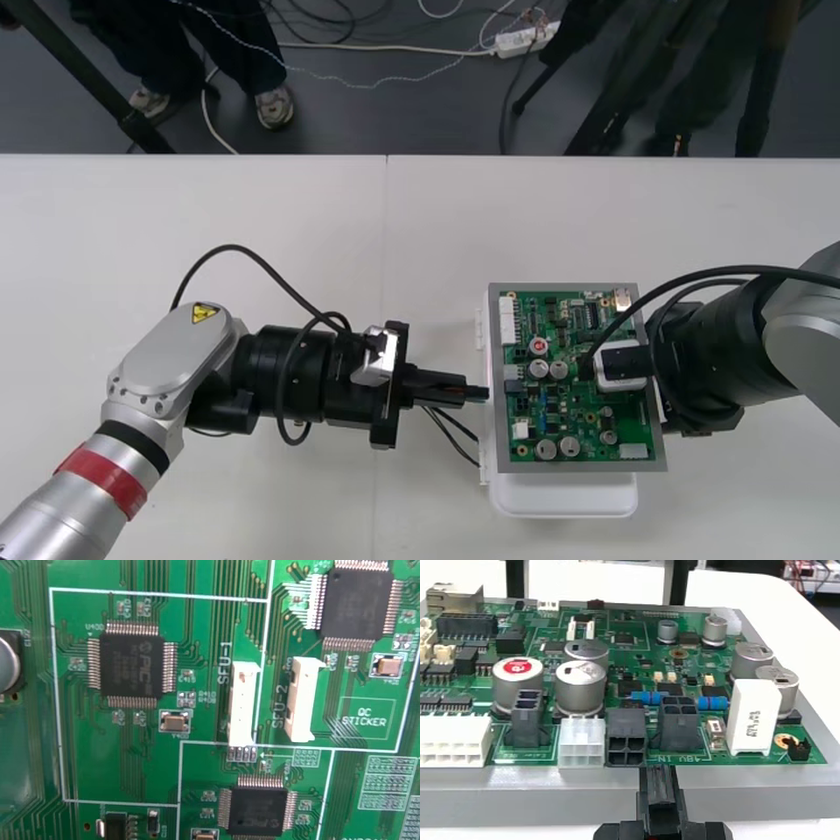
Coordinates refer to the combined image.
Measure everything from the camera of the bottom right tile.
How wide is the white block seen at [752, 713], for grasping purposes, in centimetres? 1.7cm
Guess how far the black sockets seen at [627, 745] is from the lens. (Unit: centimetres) 14.5cm
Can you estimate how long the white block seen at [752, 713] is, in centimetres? 2.7cm
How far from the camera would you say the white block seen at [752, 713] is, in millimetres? 153mm
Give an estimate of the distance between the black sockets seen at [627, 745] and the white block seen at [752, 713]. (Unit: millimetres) 44mm
